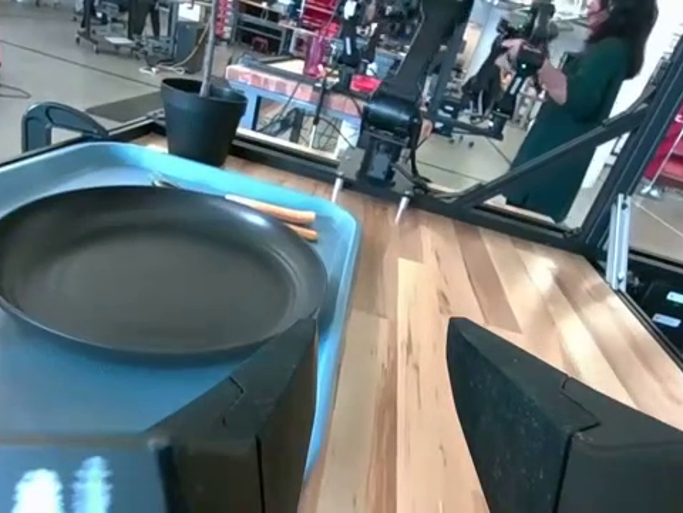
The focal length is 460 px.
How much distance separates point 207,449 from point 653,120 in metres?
0.79

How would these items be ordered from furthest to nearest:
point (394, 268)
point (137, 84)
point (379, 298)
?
point (137, 84) → point (394, 268) → point (379, 298)

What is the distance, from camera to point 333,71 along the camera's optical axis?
1.89 m

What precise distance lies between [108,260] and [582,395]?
0.40m

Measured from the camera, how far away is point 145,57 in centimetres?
532.8

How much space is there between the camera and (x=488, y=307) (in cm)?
50.1

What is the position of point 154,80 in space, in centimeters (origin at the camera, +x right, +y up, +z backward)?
(-196.8, 185.0, -485.8)

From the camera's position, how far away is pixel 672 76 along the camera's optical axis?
625 millimetres

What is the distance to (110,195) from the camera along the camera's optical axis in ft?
1.41

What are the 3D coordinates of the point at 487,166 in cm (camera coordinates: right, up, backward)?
(123.1, 76.2, -387.2)

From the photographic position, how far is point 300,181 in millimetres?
721

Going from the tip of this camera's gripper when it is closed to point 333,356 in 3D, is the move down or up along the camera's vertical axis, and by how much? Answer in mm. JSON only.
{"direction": "down", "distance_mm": 52}

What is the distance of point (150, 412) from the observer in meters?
0.27

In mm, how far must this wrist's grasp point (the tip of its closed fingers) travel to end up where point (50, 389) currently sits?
244

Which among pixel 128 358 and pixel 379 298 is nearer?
pixel 128 358

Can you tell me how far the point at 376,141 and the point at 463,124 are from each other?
265.7cm

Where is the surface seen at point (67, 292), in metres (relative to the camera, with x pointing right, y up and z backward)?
(-0.204, -0.027, -0.343)

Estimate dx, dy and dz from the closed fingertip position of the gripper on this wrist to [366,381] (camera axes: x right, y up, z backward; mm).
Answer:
(8, -73, -236)

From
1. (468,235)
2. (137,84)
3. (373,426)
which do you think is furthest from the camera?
(137,84)

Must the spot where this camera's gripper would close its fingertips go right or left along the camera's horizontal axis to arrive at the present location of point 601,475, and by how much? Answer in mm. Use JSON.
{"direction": "right", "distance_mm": 19}

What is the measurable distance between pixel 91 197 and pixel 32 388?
20.6 centimetres

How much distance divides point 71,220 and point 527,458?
42.0cm

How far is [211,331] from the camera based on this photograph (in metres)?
0.35

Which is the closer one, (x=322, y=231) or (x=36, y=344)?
(x=36, y=344)

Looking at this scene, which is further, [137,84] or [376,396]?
[137,84]

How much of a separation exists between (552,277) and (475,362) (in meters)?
0.60

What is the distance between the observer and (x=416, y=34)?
2.352 feet
